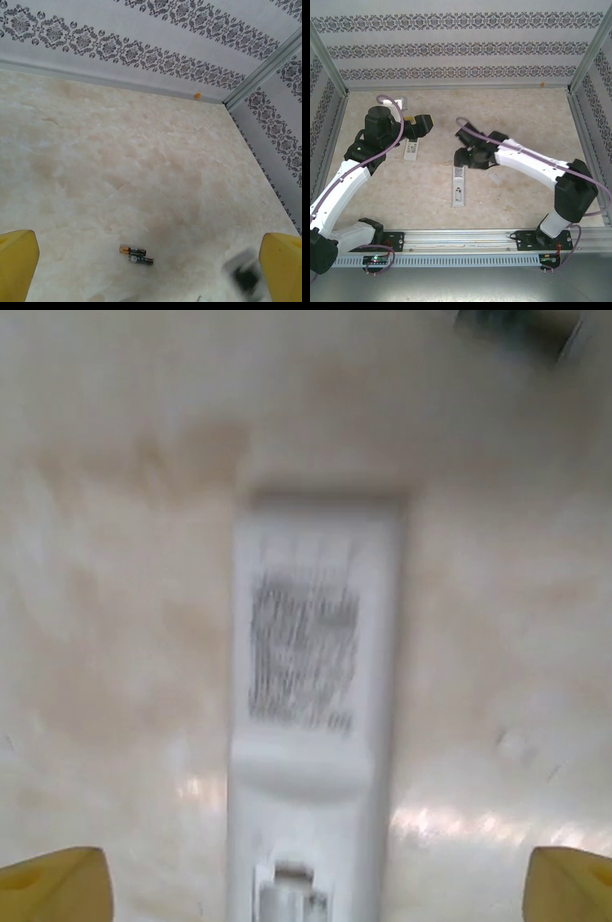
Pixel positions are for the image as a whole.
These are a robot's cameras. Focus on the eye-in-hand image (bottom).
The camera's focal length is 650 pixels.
Question: Along the approach vector, what's the offset from the TCP to the remote control at pixel x=315, y=728?
Options: 8.7 centimeters | 4.6 centimeters
Answer: 8.7 centimeters

